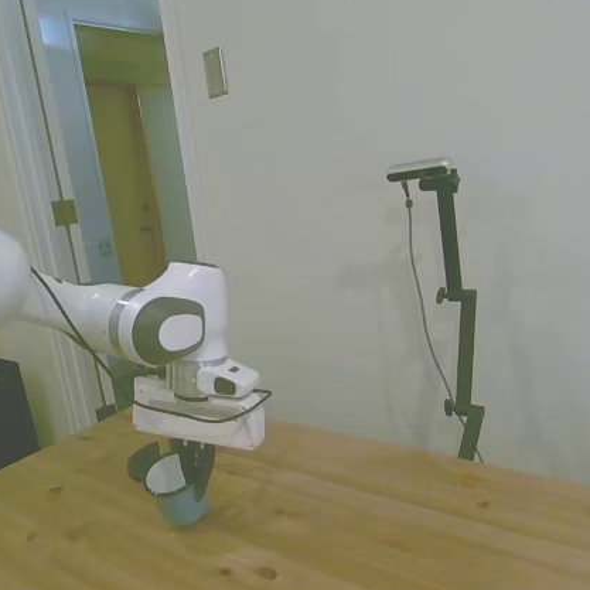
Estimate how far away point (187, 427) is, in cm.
79.7
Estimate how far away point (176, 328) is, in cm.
68.3
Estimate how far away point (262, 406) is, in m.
0.778
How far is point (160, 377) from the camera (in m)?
0.815
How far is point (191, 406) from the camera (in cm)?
79.1
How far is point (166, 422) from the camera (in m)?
0.810
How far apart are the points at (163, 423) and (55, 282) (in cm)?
25.6
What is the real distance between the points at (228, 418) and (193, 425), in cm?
5.7
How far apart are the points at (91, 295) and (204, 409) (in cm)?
22.1
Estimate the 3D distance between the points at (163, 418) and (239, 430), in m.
0.121
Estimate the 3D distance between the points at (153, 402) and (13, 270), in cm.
34.4
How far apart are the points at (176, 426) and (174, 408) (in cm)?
2.7
